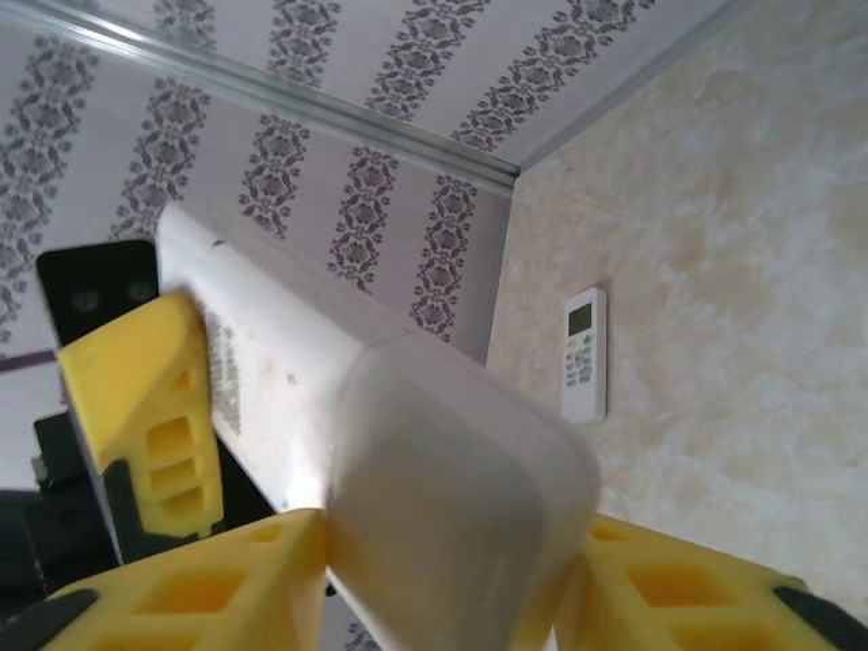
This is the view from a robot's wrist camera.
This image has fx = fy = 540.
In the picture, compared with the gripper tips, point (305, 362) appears higher.
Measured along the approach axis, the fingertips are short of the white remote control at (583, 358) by 38.0 cm.
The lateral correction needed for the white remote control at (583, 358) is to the right.
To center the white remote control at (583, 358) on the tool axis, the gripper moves 14.4 cm right and 17.4 cm down.
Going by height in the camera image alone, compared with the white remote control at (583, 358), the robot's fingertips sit lower.
